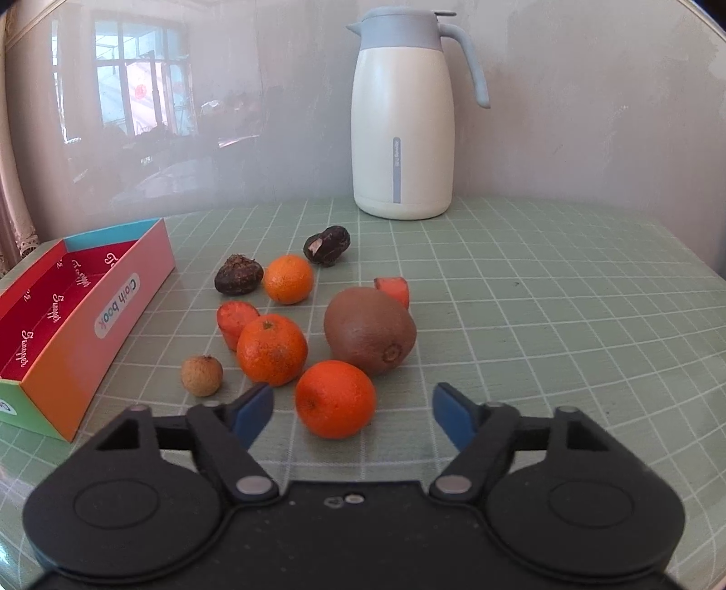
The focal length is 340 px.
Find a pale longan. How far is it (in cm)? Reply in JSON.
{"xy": [202, 374], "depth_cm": 17.1}
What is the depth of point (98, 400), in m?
0.17
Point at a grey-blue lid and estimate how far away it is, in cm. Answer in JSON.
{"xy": [400, 30], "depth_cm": 26.1}
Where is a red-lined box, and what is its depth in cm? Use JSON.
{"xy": [90, 345], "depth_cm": 17.7}
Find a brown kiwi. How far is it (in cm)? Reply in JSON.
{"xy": [370, 336], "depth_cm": 17.2}
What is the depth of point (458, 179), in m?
0.46
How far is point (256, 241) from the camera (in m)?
0.35
